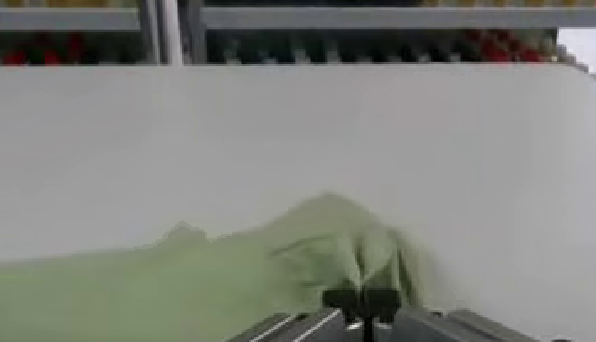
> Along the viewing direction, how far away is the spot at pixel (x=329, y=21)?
106.3 centimeters.
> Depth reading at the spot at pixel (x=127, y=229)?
32.2 centimeters.
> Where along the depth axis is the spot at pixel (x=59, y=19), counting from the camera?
103.4 centimeters.
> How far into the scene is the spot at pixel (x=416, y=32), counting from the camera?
133.6 centimeters.
